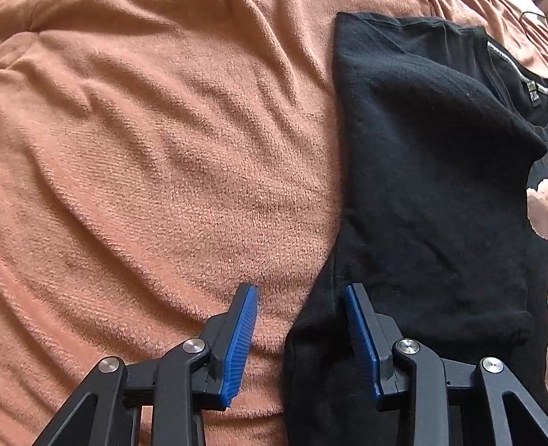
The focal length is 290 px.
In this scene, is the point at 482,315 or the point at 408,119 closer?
the point at 482,315

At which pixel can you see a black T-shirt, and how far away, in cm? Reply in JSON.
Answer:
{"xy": [429, 194], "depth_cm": 14.5}

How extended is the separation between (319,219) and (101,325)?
4.44 inches

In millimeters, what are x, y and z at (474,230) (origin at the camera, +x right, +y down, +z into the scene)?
(124, 5, 149)

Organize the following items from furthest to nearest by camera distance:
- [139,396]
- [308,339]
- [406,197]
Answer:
[406,197], [308,339], [139,396]

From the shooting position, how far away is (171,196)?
0.131m

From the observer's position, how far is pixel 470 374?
0.204 feet

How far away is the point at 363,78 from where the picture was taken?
161mm

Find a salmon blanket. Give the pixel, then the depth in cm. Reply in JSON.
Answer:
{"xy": [131, 123], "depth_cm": 13.4}

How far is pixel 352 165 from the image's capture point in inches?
5.72

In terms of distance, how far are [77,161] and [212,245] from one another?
3.36 inches

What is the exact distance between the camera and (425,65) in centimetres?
16.2

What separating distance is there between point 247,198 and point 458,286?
0.122m

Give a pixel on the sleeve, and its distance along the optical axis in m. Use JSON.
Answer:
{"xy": [438, 100], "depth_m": 0.149}

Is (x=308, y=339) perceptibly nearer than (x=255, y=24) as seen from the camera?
Yes

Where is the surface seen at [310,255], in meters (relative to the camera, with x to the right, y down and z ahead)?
(0.017, 0.015, 0.133)

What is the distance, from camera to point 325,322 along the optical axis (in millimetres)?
112

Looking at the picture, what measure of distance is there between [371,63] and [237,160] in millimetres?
114

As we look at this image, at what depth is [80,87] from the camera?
0.134m

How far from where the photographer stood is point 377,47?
0.573ft
